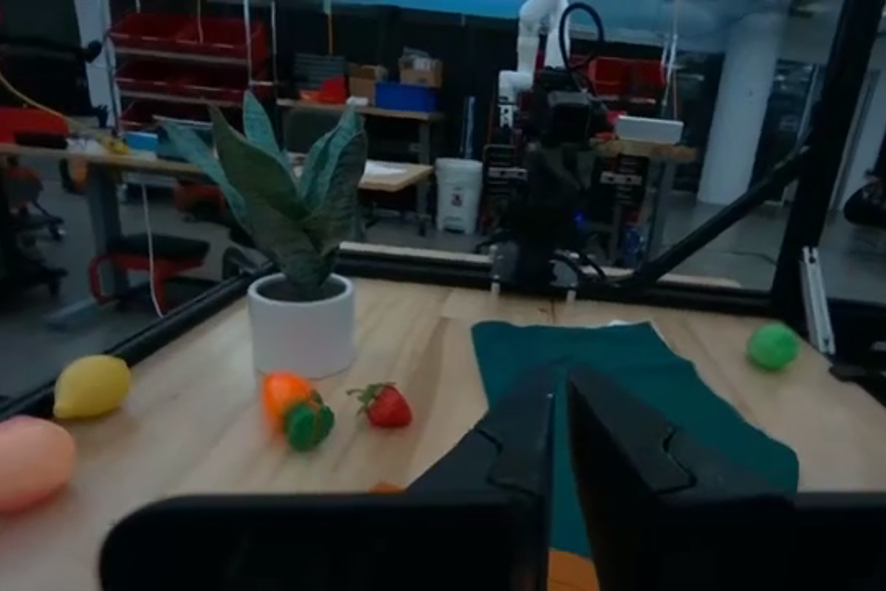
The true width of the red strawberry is 30mm.
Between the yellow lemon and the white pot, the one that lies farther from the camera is the white pot.
